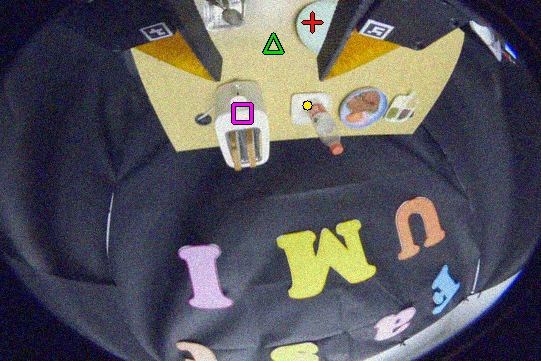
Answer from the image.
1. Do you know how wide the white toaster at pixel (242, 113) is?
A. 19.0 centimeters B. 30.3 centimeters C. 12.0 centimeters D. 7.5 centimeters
C
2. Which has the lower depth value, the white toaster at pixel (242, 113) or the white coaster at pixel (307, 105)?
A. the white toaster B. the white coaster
A
